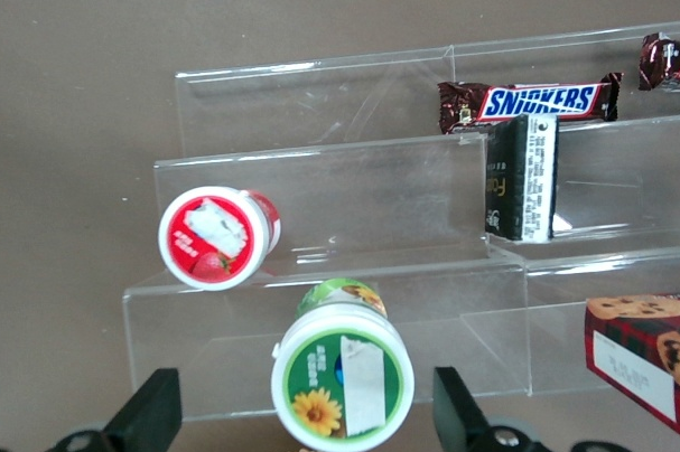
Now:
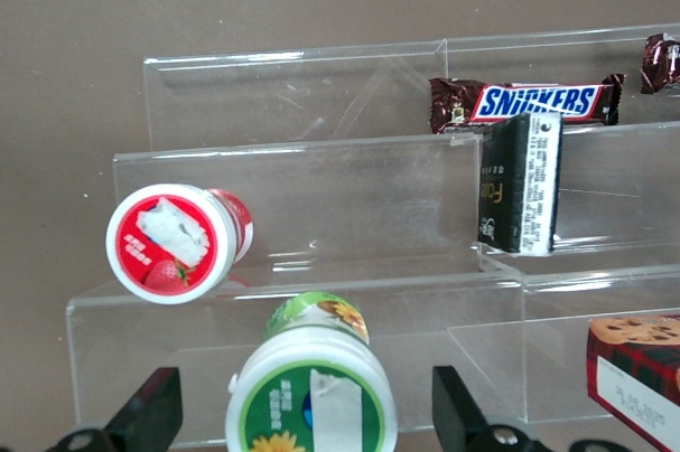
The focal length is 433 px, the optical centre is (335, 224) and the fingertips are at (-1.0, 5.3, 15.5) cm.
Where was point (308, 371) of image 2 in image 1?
[338, 337]
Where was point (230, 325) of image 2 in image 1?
[263, 310]
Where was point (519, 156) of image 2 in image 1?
[519, 153]
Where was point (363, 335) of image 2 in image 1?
[383, 313]
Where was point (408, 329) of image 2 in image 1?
[422, 310]
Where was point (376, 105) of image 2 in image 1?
[390, 109]
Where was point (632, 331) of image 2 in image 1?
[623, 307]
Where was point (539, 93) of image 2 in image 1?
[541, 93]
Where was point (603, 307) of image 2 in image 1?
[602, 288]
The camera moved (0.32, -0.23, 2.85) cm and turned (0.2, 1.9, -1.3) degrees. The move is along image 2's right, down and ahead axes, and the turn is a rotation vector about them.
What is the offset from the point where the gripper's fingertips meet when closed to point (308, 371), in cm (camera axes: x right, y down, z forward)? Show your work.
In image 1: (338, 337)
Lens distortion: small
Corrected for the turn = (338, 337) rotated by (-0.2, -1.9, 1.3) degrees = (321, 339)
Disparity in y = 339 − 371 = -32 px
Pixels from centre = 339 − 224 = 115 px
Depth = (focal length × move down − pixels from centre × move ahead) ÷ disparity = (433 × (-0.23) − 115 × 2.85) ÷ (-32) = (-99.59 − 327.75) ÷ (-32) = -427.34 ÷ (-32) = 13.4 cm
Right of the camera = (x − centre x) × depth ÷ focal length = (308 − 335) × 13.4 ÷ 433 = -0.8 cm
Down from the camera = (y − centre y) × depth ÷ focal length = (371 − 224) × 13.4 ÷ 433 = 4.5 cm
From the fingertips = (right, down, depth) − fingertips = (-0.8, 4.5, 13.4) − (-1.0, 5.3, 15.5) = (0.2, -0.8, -2.1) cm
Between the fingers? maybe
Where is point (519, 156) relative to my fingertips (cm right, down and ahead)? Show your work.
In image 1: (519, 153)
Lens distortion: small
Corrected for the turn = (519, 153) rotated by (-0.2, -1.9, 1.3) degrees = (504, 159)
Disparity in x = 504 − 519 = -15 px
Pixels from centre = 504 − 335 = 169 px
Depth = (focal length × move right − pixels from centre × move ahead) ÷ disparity = (433 × 0.32 − 169 × 2.85) ÷ (-15) = (138.56 − 481.65) ÷ (-15) = -343.09 ÷ (-15) = 22.9 cm
Right of the camera = (x − centre x) × depth ÷ focal length = (519 − 335) × 22.9 ÷ 433 = 9.7 cm
Down from the camera = (y − centre y) × depth ÷ focal length = (156 − 224) × 22.9 ÷ 433 = -3.6 cm
From the fingertips = (right, down, depth) − fingertips = (9.7, -3.6, 22.9) − (-1.0, 5.3, 15.5) = (10.7, -8.9, 7.4) cm
Between the fingers? no
